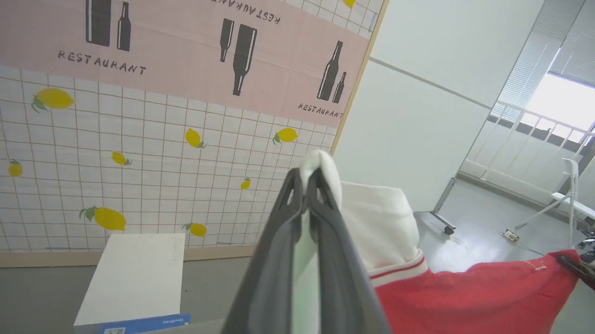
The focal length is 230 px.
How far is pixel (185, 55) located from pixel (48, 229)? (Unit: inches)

approximately 25.6 inches

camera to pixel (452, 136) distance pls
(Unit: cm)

approximately 133.6 centimetres

